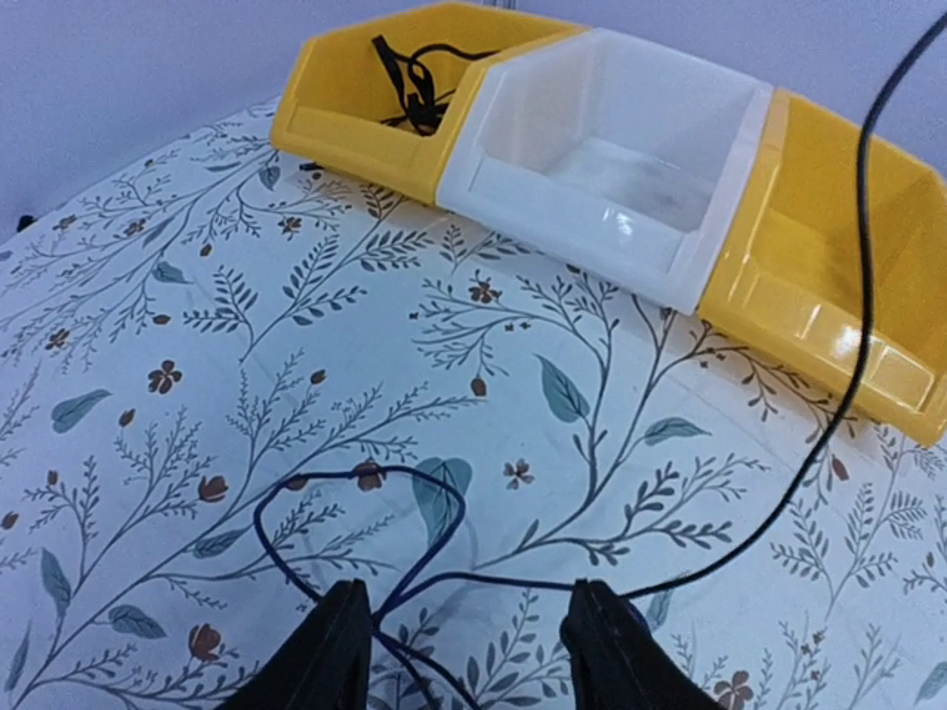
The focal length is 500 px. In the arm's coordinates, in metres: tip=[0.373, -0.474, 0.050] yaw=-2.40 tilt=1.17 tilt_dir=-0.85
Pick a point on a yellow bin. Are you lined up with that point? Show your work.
Yellow bin: pixel (341, 95)
Spot straight below the gripper: (464, 636)
Gap right in the image ~ -0.077 m
Gap up in the image ~ 0.270 m
Image right, in the arm's axes = (cos(yaw), sin(yaw)) = (cos(-2.40), sin(-2.40)) = (-0.737, -0.675)
Image up, in the arm's axes = (-sin(yaw), cos(yaw)) = (0.675, -0.737)
Move = gap right * image right + gap up * image up = -0.077 * (-0.737, -0.675) + 0.270 * (0.675, -0.737) = (0.239, -0.147) m
Goal = tip + move = (0.373, -0.474) + (0.239, -0.147) = (0.612, -0.621) m
Distance to move = sqrt(0.239**2 + (-0.147)**2) = 0.281 m
Lined up (within 0.02 m)? 0.281 >= 0.02, so no
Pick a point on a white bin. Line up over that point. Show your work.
White bin: pixel (607, 147)
Spot straight below the gripper: (464, 636)
Gap right in the image ~ 0.095 m
Gap up in the image ~ 0.286 m
Image right, in the arm's axes = (cos(yaw), sin(yaw)) = (cos(-2.40), sin(-2.40)) = (-0.737, -0.675)
Image up, in the arm's axes = (-sin(yaw), cos(yaw)) = (0.675, -0.737)
Move = gap right * image right + gap up * image up = 0.095 * (-0.737, -0.675) + 0.286 * (0.675, -0.737) = (0.123, -0.275) m
Goal = tip + move = (0.373, -0.474) + (0.123, -0.275) = (0.496, -0.749) m
Distance to move = sqrt(0.123**2 + (-0.275)**2) = 0.301 m
Lined up before the move (within 0.02 m)? 0.301 >= 0.02, so no
